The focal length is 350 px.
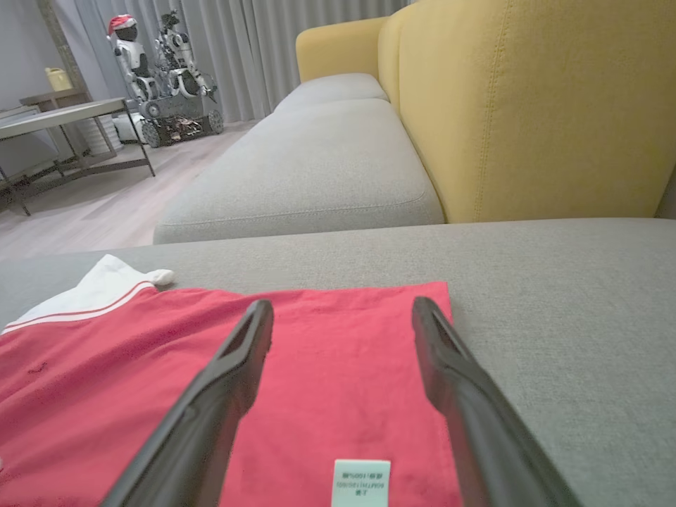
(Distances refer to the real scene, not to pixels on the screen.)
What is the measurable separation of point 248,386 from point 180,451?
0.025 metres

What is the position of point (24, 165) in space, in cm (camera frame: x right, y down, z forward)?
(-202.2, -57.4, 221.6)

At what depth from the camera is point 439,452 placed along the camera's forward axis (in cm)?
18.1

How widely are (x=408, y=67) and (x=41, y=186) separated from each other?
2.627m

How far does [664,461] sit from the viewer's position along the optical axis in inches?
6.66

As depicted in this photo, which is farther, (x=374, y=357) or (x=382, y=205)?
(x=382, y=205)

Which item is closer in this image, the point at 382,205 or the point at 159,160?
the point at 382,205

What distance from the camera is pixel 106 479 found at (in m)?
0.185

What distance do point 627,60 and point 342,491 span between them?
569 mm

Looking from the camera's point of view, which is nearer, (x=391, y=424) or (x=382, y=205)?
(x=391, y=424)

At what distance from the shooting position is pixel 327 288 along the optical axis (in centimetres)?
32.5

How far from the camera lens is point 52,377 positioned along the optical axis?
0.248 m

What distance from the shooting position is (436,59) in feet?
2.324

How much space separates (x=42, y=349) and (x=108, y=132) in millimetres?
3403

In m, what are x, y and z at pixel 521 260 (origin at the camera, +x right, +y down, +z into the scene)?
(0.179, 0.007, 0.339)

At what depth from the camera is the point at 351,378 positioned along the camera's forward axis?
226 mm

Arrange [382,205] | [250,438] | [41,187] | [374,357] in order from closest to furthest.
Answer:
[250,438] < [374,357] < [382,205] < [41,187]

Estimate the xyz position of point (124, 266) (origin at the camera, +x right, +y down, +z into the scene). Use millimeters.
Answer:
(-245, 15, 395)

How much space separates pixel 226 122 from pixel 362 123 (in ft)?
10.230

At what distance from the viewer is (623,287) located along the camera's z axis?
0.950 ft

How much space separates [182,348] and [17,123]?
2229 mm

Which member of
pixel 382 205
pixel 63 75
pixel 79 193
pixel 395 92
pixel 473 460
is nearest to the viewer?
pixel 473 460

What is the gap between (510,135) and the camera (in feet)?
1.621
